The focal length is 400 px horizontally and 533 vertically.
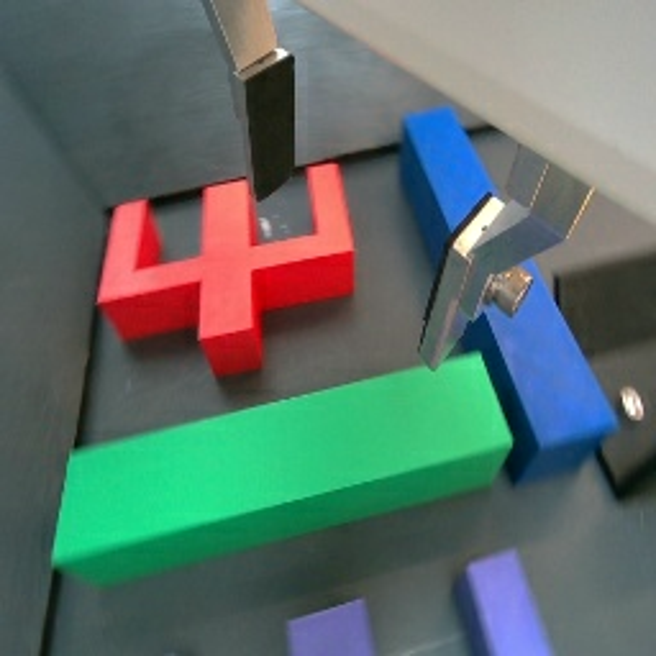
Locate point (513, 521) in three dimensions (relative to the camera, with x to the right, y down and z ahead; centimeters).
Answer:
(9.4, 7.0, 19.4)

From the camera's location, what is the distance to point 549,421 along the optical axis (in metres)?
0.177

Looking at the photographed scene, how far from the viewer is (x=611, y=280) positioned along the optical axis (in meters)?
0.216

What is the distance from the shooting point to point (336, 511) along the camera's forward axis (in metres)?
0.187

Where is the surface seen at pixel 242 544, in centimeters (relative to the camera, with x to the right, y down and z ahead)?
(-3.8, 7.7, 19.3)

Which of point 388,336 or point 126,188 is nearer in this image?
point 388,336

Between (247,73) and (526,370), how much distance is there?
156 mm

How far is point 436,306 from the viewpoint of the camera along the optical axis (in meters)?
0.130

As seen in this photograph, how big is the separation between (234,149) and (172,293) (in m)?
0.116

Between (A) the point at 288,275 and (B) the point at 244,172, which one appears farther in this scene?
(B) the point at 244,172

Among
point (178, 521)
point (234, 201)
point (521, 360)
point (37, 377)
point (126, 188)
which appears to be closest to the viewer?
point (178, 521)

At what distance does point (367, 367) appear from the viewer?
0.239 m

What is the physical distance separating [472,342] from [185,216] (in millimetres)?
221

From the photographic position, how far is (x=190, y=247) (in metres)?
0.296

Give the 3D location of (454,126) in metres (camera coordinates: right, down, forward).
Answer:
(0.094, -0.107, 0.280)

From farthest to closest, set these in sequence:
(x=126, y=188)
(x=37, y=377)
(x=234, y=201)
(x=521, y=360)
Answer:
(x=126, y=188), (x=234, y=201), (x=37, y=377), (x=521, y=360)

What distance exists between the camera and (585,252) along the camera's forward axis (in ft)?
0.882

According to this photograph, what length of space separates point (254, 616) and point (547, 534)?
141 mm

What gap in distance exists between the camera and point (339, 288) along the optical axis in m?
0.261

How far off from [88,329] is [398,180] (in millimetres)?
235

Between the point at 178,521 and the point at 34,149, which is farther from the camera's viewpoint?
the point at 34,149

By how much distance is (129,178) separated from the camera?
31.0 centimetres

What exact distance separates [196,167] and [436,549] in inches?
10.32
